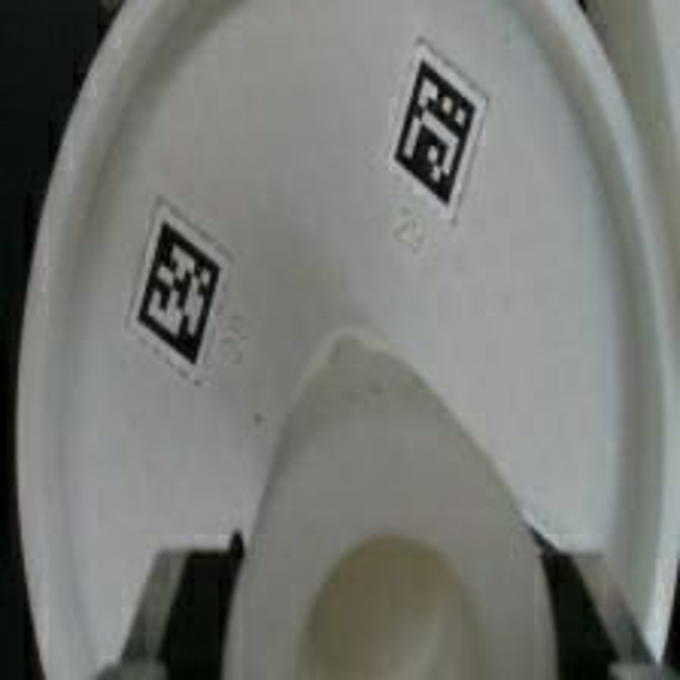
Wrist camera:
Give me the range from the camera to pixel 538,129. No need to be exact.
Approximately 16 centimetres
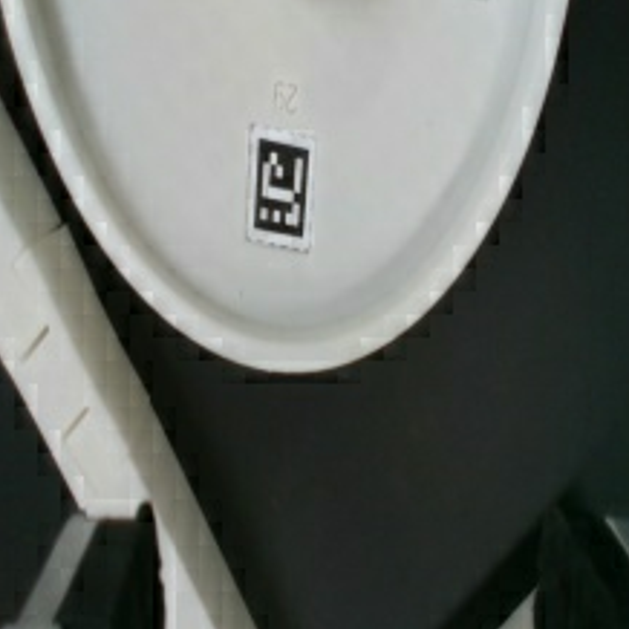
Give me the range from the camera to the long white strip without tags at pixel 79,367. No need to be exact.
Approximately 16 centimetres
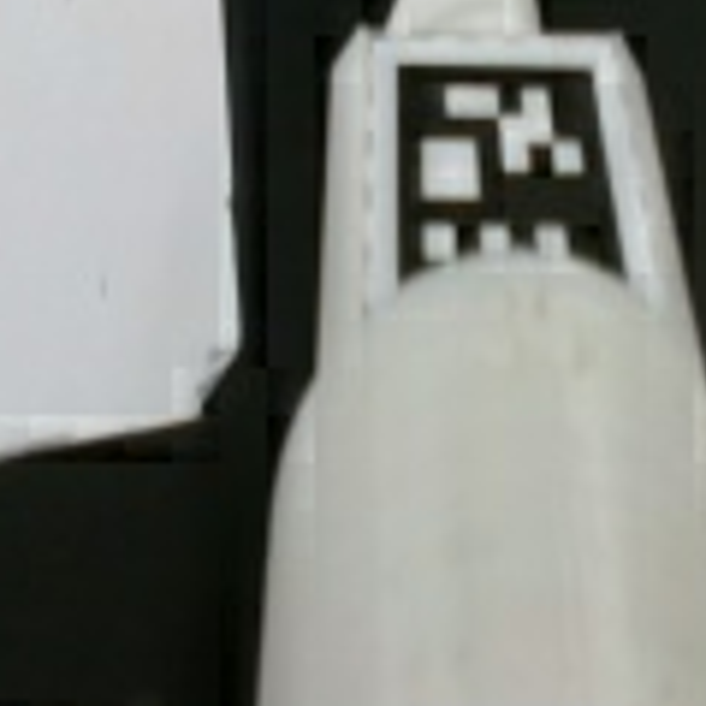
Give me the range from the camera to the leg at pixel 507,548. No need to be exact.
Approximately 6 centimetres
